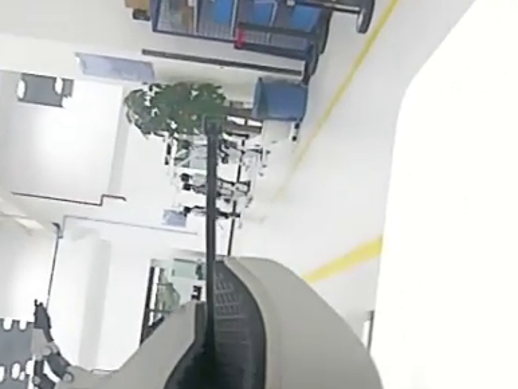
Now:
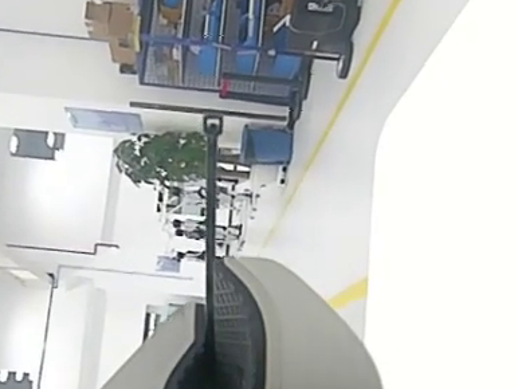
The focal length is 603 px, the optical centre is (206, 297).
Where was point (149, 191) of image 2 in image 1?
[158, 143]
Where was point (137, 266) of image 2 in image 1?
[143, 219]
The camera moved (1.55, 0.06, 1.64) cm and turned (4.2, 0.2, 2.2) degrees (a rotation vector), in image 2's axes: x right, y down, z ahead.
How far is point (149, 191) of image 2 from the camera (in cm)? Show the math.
Match in image 1: (158, 143)
Lens distortion: small
Corrected for the turn = (158, 143) rotated by (-4.2, -0.2, -2.2) degrees = (152, 191)
Parallax in x = 152 − 149 = 3 px, too small to triangulate
Depth by eye ≈ 753.9 cm
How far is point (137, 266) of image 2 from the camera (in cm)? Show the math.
Match in image 1: (143, 219)
Lens distortion: small
Corrected for the turn = (143, 219) rotated by (-4.2, -0.2, -2.2) degrees = (139, 266)
Parallax in x = 139 − 137 = 2 px, too small to triangulate
Depth by eye ≈ 785.9 cm
